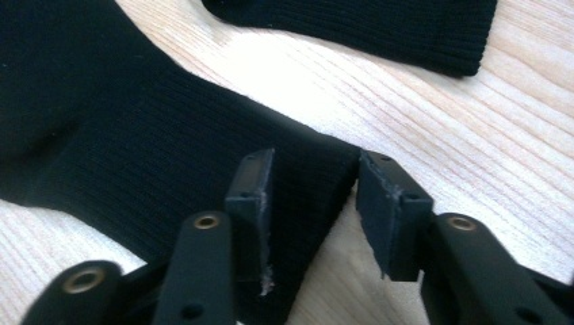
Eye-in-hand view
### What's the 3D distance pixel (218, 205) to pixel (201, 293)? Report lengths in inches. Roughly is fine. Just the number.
2

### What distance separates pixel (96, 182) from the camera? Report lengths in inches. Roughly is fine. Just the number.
4

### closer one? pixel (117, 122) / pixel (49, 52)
pixel (117, 122)

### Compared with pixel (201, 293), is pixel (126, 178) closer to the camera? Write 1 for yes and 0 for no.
0

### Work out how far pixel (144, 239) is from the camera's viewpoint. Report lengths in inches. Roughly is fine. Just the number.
4

